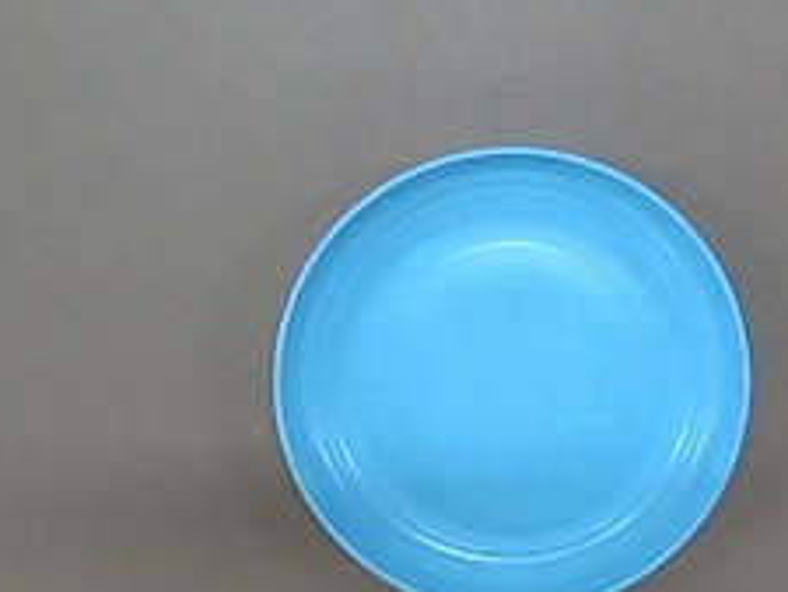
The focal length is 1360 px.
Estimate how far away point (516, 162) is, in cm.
55.4
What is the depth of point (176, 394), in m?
0.586
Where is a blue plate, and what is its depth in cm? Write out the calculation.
Location: (516, 366)
Endpoints: (274, 381), (747, 381)
Size in pixels = 747 - 274 = 473 px
Physical size ≈ 19.6 cm
Depth = focal length · physical size / size in pixels = 1360 · 19.6 / 473 = 56.4 cm
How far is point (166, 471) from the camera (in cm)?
59.1
